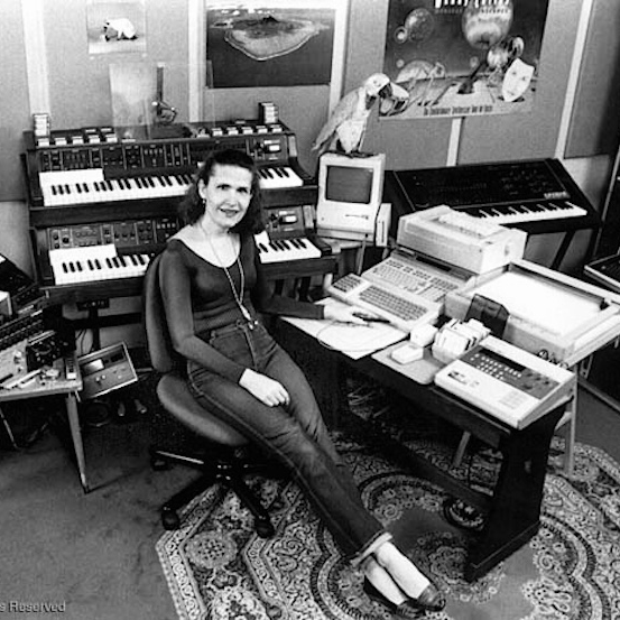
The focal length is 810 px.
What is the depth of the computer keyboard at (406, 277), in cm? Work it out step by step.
Opposite edges: (361, 274), (464, 282)
Physical size ≈ 39.8 cm
Size in the image = √((464 - 361)² + (282 - 274)²) = 103 px
Distance = focal length · physical size / size in the image = 810 · 39.8 / 103 = 313.0 cm
